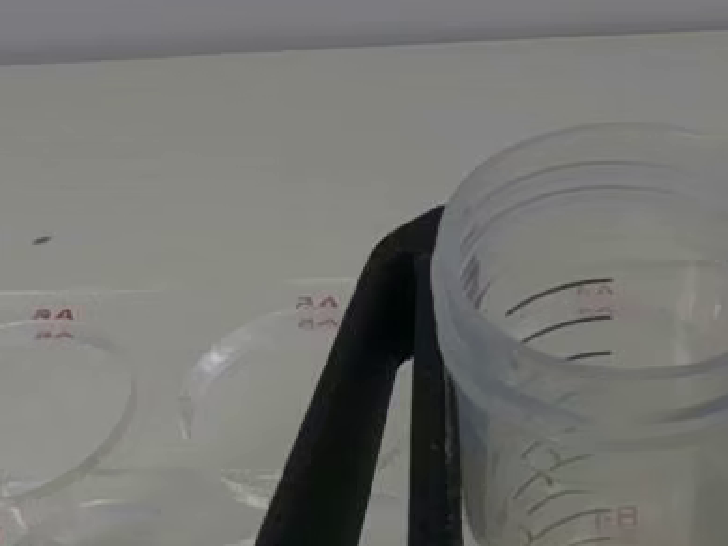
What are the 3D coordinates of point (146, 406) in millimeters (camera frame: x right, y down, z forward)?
(-44, 28, 259)

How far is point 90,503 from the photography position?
0.795 ft

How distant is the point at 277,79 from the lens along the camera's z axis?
1.135 feet

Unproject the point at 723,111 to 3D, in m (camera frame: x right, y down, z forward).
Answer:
(0.096, -0.043, 0.313)

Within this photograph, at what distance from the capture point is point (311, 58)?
0.353m

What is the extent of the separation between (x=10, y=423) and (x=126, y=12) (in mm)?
143

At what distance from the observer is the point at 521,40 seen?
349 mm

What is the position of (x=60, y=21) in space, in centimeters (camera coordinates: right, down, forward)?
(-8.6, -7.2, 36.1)

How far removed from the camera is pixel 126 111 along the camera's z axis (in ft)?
1.124

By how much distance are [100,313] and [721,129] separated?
0.161 metres

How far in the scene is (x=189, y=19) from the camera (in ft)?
1.173

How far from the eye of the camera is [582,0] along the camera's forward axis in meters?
0.342

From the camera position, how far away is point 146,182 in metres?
0.318

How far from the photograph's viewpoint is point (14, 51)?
369 mm
